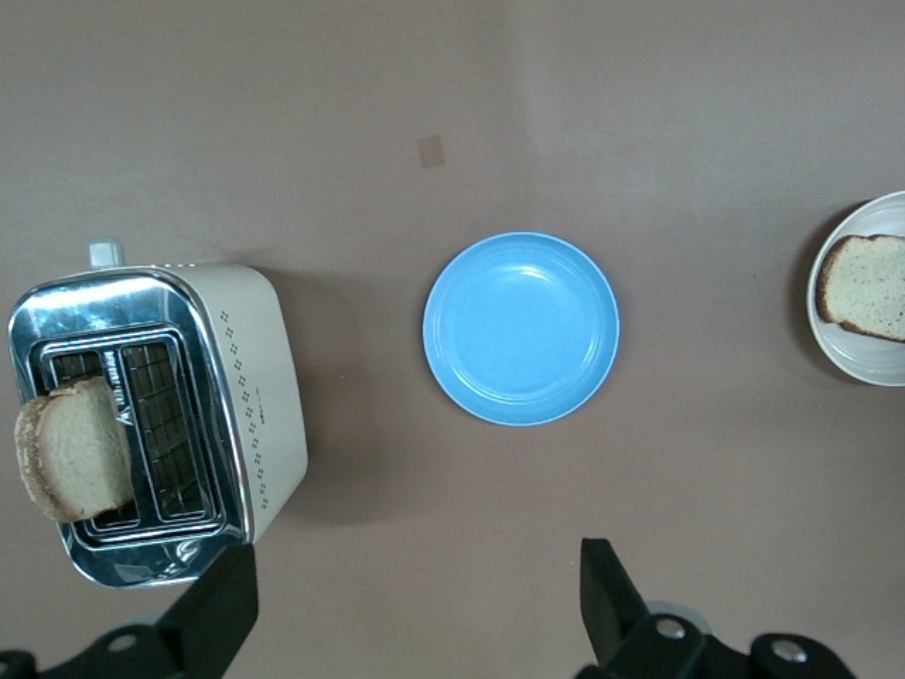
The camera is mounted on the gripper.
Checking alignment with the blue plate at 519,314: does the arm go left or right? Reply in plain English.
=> My answer: right.
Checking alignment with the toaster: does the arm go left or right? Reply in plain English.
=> My answer: left.
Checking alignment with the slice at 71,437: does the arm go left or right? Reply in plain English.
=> My answer: left.
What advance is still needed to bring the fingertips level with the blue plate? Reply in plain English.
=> About 16.2 inches.
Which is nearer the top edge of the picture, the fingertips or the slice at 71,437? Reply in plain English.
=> The slice at 71,437 is nearer the top of the picture than the fingertips.
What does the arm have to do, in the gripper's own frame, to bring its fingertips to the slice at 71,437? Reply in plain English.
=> It's 10.5 inches left, 0.9 inches down and 8.8 inches forward in the gripper's frame.
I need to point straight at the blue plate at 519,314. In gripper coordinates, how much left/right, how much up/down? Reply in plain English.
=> You'd move 2.9 inches right and 2.3 inches up.
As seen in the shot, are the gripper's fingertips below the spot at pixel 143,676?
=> No.
